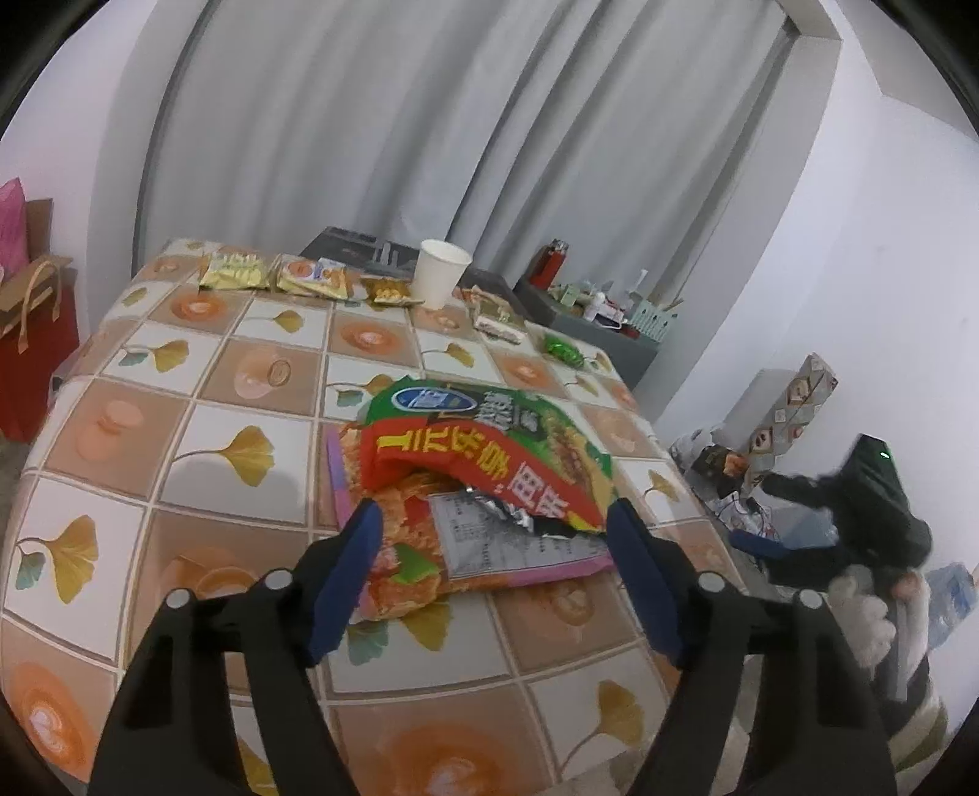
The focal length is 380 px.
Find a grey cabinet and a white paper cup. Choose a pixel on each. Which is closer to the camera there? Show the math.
Grey cabinet: at (610, 337), depth ≈ 124.2 cm
White paper cup: at (442, 273), depth ≈ 47.8 cm
Comparison: 47.8 < 124.2
Closer: white paper cup
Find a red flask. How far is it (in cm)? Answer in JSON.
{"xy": [551, 264], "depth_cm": 126.6}
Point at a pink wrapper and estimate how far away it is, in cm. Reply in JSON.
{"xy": [429, 551], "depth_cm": 19.0}
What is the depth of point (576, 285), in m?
1.292
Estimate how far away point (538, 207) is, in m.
1.133
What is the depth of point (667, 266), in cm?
149.5
